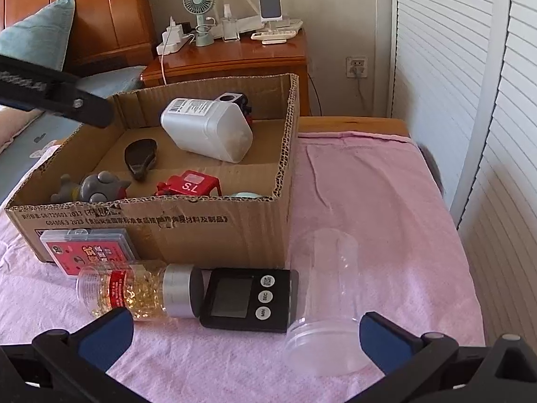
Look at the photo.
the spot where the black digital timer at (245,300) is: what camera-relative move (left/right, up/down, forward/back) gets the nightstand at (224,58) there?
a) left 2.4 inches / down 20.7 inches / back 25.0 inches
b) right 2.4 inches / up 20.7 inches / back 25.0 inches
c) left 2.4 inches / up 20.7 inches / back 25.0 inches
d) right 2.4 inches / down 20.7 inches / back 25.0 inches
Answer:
d)
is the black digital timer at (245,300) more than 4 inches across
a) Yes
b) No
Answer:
b)
